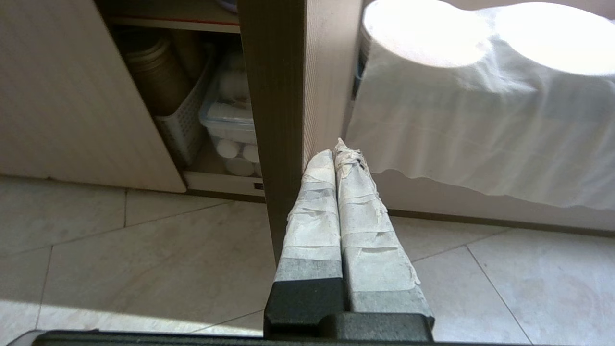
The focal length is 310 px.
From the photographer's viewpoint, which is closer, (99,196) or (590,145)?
(590,145)

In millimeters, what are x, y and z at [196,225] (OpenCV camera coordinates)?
(-329, 146, 896)

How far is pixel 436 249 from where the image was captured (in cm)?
87.2

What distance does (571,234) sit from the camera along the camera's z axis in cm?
91.6

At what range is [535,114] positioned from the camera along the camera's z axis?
579mm

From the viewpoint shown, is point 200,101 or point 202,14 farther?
point 200,101

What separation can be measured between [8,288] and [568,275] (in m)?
1.48

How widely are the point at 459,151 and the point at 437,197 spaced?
198mm

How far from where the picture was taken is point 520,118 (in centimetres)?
58.8

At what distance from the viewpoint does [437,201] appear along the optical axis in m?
0.84

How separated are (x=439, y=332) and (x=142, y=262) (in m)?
0.79

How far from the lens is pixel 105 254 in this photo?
0.83m

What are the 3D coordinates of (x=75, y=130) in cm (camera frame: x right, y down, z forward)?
(-55.8, -10.7, 72.7)

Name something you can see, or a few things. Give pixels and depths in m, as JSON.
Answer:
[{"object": "white cloth", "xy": [480, 119], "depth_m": 0.599}]

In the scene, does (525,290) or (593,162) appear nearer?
(593,162)

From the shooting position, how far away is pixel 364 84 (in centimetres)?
57.2

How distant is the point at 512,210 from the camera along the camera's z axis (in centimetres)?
84.3

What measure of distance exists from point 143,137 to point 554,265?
1.14m
